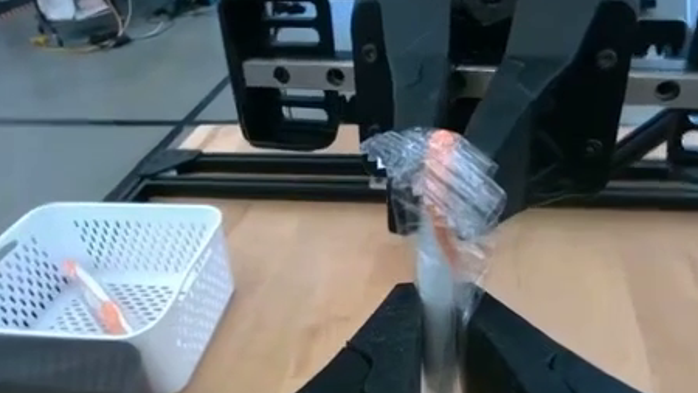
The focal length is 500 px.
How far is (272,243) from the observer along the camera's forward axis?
0.539 m

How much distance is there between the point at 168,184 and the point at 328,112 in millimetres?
484

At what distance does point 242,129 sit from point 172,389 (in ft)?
0.924

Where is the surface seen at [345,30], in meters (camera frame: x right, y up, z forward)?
(-0.001, 0.061, 0.187)

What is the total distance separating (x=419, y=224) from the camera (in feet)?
0.302

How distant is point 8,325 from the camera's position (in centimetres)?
44.9

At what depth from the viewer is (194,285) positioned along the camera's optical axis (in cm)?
40.1

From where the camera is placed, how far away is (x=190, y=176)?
2.123 ft

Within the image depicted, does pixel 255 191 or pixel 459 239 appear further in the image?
pixel 255 191

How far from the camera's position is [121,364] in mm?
359

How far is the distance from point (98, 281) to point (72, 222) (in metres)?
0.065

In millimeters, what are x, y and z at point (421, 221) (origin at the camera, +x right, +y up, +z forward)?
(13, -5, 92)

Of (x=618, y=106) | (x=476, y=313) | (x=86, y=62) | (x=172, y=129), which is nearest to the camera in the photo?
(x=476, y=313)

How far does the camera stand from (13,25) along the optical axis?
4.760 meters

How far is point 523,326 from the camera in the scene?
0.079 meters

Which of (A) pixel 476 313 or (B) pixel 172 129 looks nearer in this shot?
(A) pixel 476 313

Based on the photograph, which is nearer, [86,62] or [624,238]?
[624,238]

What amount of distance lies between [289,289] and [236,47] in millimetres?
331

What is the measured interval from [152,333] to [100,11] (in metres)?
4.521

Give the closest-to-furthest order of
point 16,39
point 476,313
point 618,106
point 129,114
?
1. point 476,313
2. point 618,106
3. point 129,114
4. point 16,39

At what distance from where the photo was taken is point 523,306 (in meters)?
0.424

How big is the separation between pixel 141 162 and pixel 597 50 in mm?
2592

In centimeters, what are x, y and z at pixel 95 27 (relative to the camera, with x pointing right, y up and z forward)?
(-200.0, 133.9, 418.4)
